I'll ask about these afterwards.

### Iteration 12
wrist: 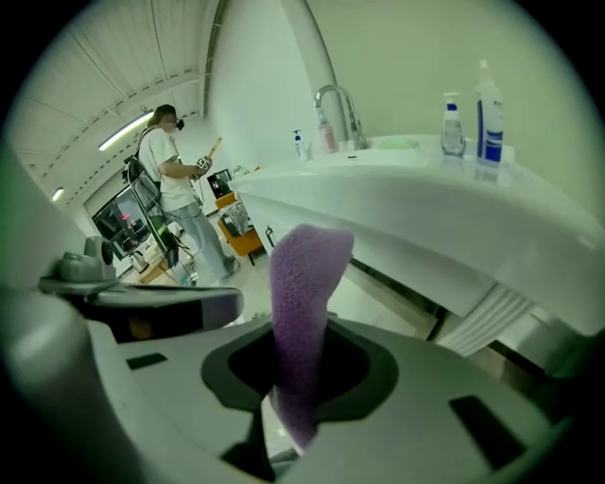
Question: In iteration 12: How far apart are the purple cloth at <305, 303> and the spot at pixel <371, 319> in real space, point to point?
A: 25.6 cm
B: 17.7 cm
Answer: A: 25.6 cm

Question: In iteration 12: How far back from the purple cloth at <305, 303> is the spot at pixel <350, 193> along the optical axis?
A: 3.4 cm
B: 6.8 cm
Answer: A: 3.4 cm


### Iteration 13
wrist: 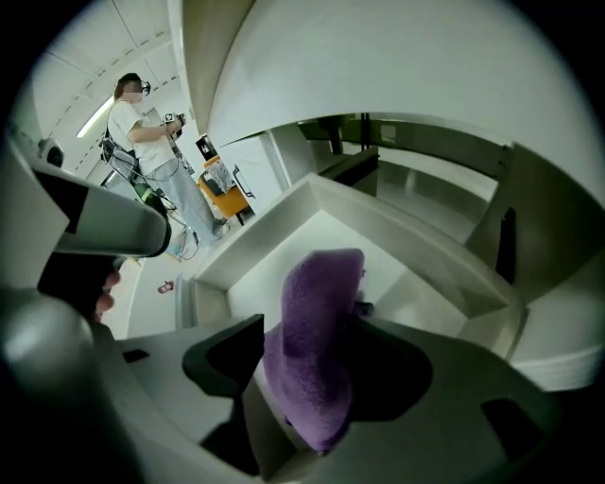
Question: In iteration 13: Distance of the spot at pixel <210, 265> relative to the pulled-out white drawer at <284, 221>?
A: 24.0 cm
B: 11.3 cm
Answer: B: 11.3 cm


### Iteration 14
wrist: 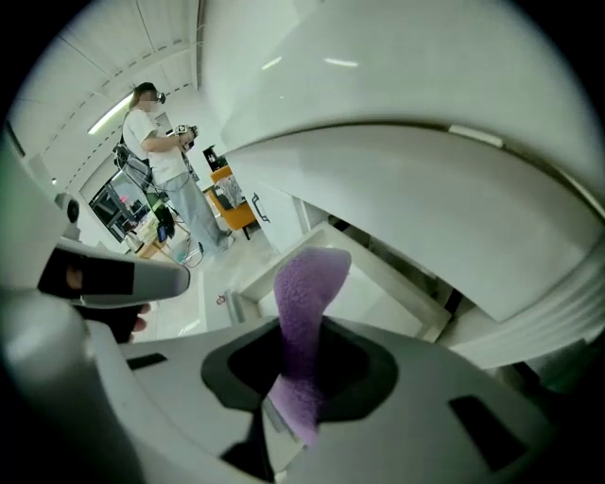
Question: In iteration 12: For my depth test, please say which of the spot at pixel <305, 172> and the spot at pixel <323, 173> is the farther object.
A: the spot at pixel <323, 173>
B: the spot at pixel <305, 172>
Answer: B: the spot at pixel <305, 172>

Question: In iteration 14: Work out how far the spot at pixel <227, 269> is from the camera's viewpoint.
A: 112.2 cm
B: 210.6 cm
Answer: A: 112.2 cm

